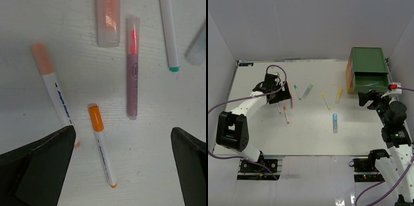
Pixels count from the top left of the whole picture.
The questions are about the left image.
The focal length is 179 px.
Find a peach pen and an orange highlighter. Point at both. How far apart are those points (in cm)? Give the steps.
Peach pen: pixel (54, 93), depth ~ 19.3 cm
Orange highlighter: pixel (108, 23), depth ~ 18.3 cm
Offset across the image ~ 9.4 cm
Depth offset = 19.3 - 18.3 = 1.0 cm
Distance = sqrt(offset across the image**2 + depth offset**2) = sqrt(9.4**2 + 1.0**2) = 9.5 cm
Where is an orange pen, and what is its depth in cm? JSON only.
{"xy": [102, 144], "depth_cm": 22.8}
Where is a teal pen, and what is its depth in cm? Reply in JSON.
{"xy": [169, 36], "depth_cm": 21.2}
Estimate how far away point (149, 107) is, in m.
0.24
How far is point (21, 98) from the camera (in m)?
0.19
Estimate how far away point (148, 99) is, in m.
0.24
